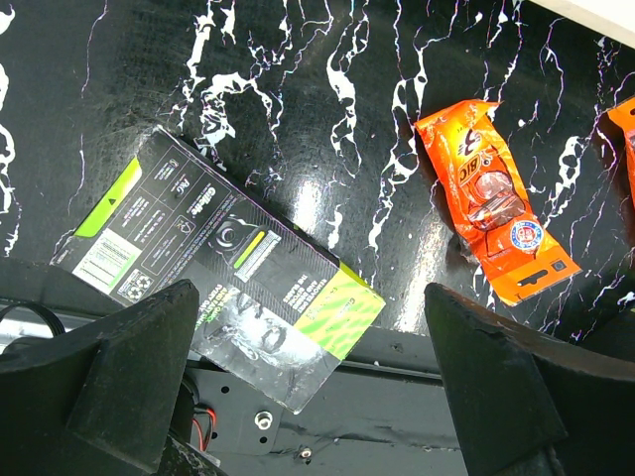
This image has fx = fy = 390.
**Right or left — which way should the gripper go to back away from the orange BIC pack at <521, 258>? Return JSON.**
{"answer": "left"}

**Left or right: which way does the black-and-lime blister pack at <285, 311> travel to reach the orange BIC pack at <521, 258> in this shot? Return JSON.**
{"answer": "right"}

